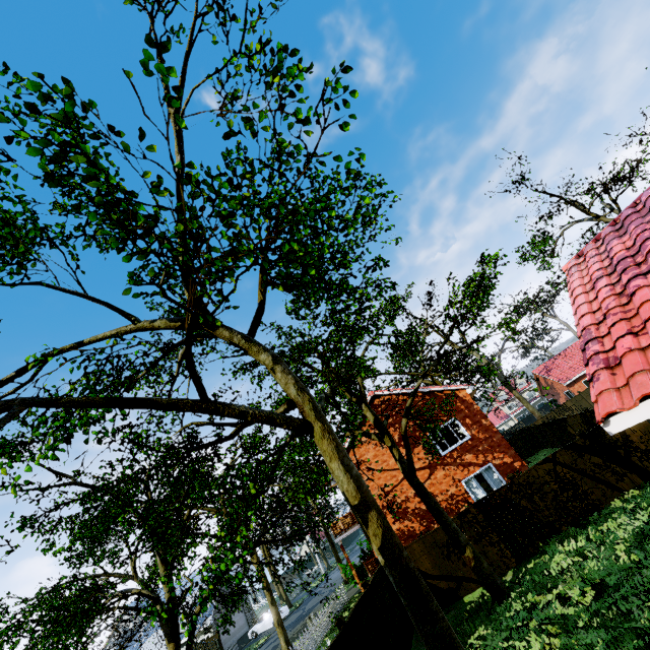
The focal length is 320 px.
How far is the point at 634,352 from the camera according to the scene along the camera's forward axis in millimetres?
5395

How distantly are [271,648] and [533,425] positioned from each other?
28661mm

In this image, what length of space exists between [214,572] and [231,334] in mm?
5039

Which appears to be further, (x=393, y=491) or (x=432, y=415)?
(x=393, y=491)

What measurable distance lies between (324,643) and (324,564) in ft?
141

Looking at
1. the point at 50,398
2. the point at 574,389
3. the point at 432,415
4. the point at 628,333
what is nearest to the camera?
the point at 50,398

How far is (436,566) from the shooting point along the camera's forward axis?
1341 centimetres

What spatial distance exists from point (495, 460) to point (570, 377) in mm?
28811

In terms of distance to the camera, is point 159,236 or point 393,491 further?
point 393,491

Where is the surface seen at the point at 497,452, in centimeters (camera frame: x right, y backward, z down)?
(985, -1859, 729)

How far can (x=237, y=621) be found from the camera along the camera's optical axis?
118 feet

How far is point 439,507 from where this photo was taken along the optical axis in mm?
12180

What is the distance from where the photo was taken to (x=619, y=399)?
16.9 ft

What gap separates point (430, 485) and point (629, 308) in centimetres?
1617

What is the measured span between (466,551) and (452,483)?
784 centimetres

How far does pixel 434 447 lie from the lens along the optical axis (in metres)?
16.0

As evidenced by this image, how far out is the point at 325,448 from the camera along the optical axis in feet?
20.4

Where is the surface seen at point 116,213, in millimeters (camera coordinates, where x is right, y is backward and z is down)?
(-4922, -7664, -2623)

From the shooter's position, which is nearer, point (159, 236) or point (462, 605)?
point (159, 236)

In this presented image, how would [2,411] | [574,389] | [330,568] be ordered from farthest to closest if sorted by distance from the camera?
[330,568], [574,389], [2,411]

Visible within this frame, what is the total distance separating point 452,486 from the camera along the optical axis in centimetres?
1875

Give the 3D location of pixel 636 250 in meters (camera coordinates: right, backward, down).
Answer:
(6.81, -7.11, -1.63)

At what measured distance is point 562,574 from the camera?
31.7ft
